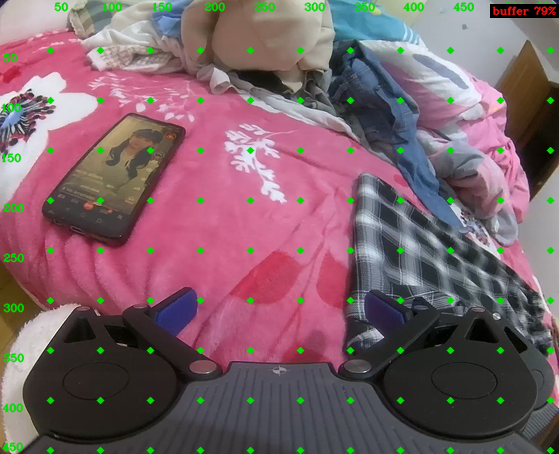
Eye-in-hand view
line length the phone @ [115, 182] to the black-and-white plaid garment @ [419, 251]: 31.1 cm
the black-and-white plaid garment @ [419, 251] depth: 27.4 cm
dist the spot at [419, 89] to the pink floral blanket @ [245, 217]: 59.8 cm
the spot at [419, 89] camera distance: 52.1 cm
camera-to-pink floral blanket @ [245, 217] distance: 20.8 cm
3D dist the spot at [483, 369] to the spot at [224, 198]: 20.4 cm
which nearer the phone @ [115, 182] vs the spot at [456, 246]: the phone @ [115, 182]
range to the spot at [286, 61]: 38.8 cm
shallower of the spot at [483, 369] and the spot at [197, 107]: the spot at [483, 369]
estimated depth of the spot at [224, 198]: 21.2 cm
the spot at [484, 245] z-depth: 50.2 cm
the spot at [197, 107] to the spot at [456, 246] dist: 42.5 cm
